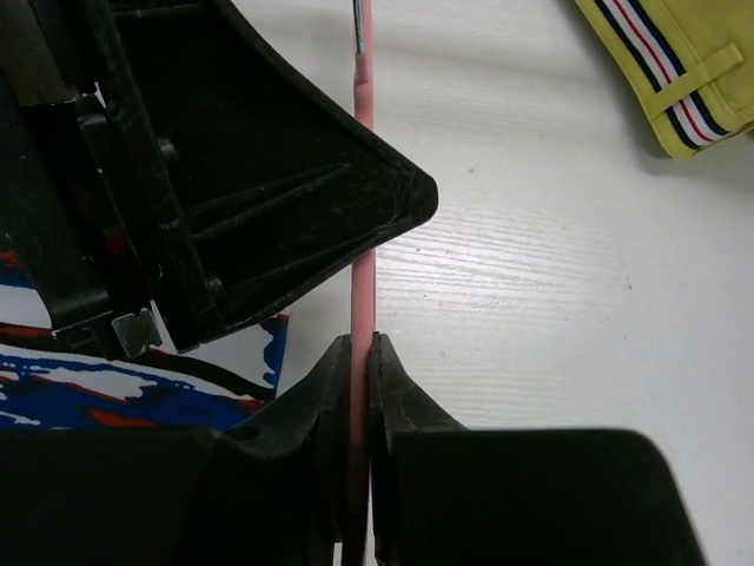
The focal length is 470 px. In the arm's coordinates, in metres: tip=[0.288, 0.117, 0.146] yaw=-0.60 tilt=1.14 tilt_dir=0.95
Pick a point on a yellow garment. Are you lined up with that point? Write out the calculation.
Yellow garment: at (685, 52)
Spot straight below the gripper: (360, 376)
Offset right in the image ≈ 0.194 m
Offset up in the image ≈ 0.187 m
Image right, in the arm's axes = (cos(yaw), sin(yaw)) = (cos(-0.60), sin(-0.60)) = (0.825, -0.565)
Image up, in the arm's axes = (-sin(yaw), cos(yaw)) = (0.565, 0.825)
Move = offset right × image right + offset up × image up = 0.194 × (0.825, -0.565) + 0.187 × (0.565, 0.825) = (0.266, 0.045) m
Target = tip + move = (0.288, 0.117) + (0.266, 0.045) = (0.554, 0.162) m
Distance to move = √(0.266² + 0.045²) = 0.270 m
Lined up (within 0.02 m)? 0.270 ≥ 0.02, so no
